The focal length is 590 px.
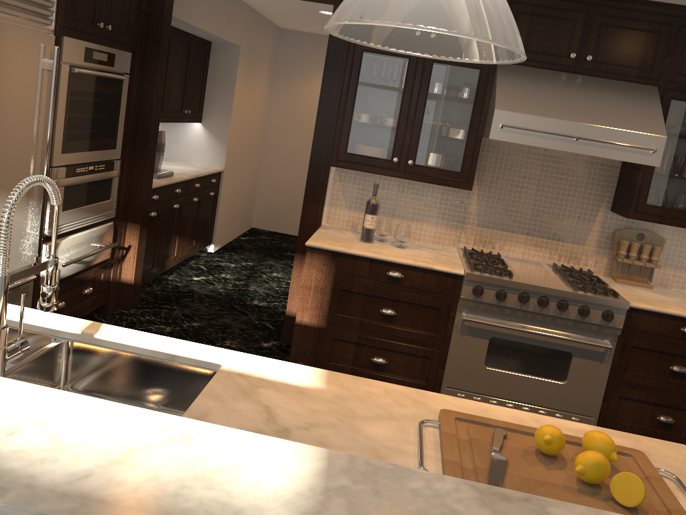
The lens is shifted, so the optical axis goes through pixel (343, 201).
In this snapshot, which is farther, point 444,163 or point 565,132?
point 444,163

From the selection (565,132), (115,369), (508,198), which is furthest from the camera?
(508,198)

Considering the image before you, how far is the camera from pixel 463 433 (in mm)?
1540

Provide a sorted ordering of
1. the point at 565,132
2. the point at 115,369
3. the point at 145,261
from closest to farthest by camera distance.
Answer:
the point at 115,369 → the point at 565,132 → the point at 145,261

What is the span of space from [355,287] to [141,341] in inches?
72.8

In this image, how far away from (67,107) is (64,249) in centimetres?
83

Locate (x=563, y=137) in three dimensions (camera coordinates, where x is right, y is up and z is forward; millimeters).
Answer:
(1214, 351, 3262)

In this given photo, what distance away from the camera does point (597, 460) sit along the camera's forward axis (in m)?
1.37

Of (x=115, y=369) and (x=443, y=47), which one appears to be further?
(x=115, y=369)

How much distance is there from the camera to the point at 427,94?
3.61 metres

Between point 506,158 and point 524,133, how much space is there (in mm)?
622

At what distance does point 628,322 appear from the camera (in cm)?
334

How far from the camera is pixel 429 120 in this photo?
3.64 m

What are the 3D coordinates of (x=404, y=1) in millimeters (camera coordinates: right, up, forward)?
(83, 271, 800)

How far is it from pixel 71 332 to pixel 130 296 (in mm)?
2649

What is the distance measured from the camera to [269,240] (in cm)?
728

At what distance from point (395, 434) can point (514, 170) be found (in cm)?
271

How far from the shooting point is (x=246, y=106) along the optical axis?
656 cm

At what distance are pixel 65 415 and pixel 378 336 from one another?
104 inches

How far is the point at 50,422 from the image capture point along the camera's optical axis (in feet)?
3.29

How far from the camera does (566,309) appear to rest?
3298 mm

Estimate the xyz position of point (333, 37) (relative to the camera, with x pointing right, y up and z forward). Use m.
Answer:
(-0.06, 1.09, 3.92)

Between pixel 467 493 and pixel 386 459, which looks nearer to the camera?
pixel 467 493
